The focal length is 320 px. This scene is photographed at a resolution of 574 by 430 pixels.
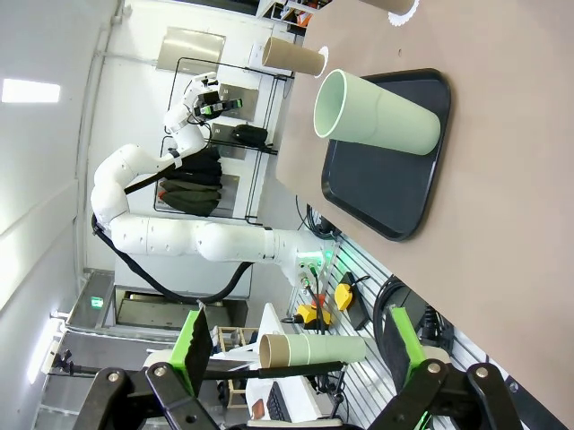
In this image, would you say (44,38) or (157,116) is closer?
(44,38)

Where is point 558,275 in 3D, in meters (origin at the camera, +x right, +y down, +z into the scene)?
(0.254, 0.050, 0.228)

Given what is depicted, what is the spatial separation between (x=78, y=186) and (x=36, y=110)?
165.3cm

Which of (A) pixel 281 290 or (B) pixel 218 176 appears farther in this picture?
(B) pixel 218 176

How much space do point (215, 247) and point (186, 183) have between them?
330.7 centimetres

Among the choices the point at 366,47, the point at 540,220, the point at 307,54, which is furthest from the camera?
the point at 307,54

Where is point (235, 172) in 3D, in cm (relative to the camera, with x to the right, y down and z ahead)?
(-70.0, -67.0, 426.9)

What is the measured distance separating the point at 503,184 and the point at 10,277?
10.562 ft

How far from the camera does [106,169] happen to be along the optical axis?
2.917 feet

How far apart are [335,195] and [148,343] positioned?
3.766 meters

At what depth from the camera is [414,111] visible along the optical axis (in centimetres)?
38.7

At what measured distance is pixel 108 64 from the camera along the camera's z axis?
3.599 metres

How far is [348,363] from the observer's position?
0.735m

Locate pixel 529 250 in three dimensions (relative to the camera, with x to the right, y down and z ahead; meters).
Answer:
(0.244, 0.028, 0.265)

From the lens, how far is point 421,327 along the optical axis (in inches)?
22.49

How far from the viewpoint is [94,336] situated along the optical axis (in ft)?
11.207

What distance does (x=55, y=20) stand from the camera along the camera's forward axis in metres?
2.110

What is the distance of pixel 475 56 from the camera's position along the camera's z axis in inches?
13.33

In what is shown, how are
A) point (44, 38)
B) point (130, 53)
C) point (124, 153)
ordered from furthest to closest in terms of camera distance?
point (130, 53), point (44, 38), point (124, 153)

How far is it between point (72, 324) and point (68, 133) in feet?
8.080

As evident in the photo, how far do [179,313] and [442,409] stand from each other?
18.040 ft

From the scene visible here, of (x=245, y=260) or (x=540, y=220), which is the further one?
(x=245, y=260)

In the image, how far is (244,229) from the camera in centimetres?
92.8
